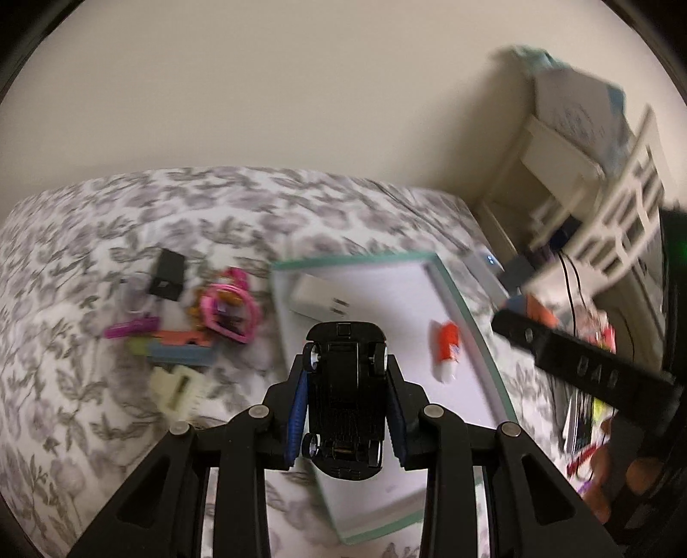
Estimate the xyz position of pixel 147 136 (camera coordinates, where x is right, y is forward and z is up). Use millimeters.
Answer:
(-382, 338, 311)

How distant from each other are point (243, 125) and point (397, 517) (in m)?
0.60

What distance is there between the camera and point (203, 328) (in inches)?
9.33

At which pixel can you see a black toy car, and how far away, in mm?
[344, 399], 104 mm

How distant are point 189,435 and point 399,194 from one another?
51.6cm

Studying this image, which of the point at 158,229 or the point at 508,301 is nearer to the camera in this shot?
the point at 508,301

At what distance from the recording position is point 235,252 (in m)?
0.32

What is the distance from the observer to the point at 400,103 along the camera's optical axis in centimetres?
39.3

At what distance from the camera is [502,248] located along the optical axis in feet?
1.69

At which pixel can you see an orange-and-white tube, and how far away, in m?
(449, 350), 0.281 m

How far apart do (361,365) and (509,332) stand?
10.2cm

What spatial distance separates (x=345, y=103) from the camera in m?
0.39

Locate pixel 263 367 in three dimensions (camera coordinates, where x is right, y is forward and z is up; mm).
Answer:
(-79, 247, -72)

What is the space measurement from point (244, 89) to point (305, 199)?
0.785 ft

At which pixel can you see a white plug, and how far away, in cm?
(318,301), 27.2 cm

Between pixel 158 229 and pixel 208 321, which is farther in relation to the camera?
pixel 158 229

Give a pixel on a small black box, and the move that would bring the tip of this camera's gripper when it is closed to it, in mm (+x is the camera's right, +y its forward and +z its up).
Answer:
(168, 275), offset (-187, 108, 56)

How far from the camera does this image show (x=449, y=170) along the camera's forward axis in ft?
1.71

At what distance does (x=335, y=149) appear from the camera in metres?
0.45

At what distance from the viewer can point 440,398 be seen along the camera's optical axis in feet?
0.87
